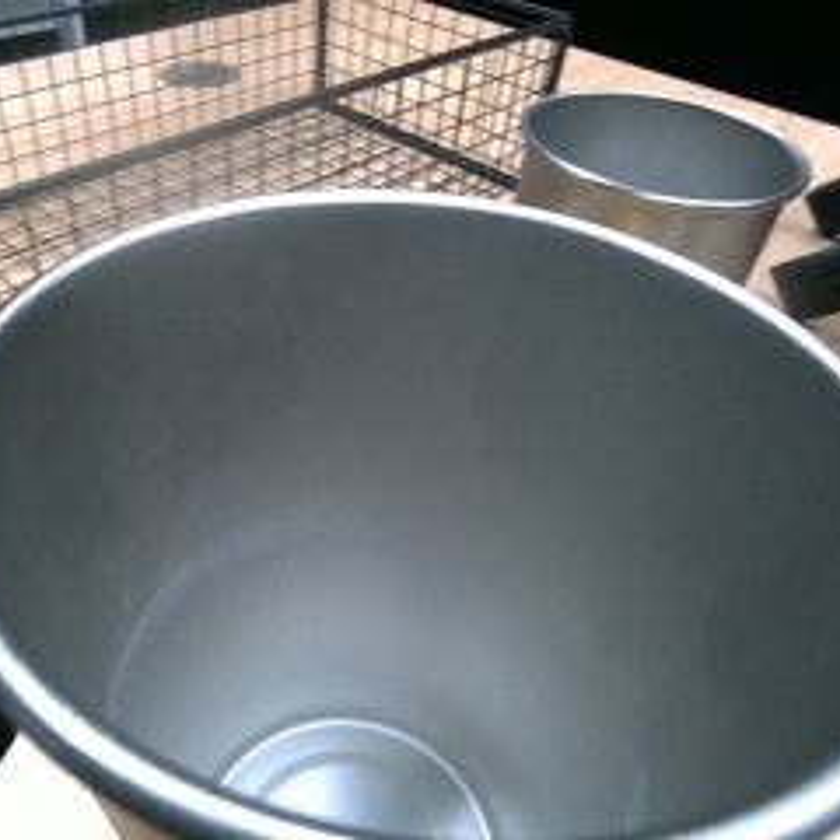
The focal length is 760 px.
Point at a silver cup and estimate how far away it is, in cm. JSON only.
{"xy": [642, 162], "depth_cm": 25.0}
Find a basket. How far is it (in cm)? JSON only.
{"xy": [15, 155], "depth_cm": 37.5}
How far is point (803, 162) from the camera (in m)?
0.205
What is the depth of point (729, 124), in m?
0.231
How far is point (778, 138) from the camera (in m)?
0.218
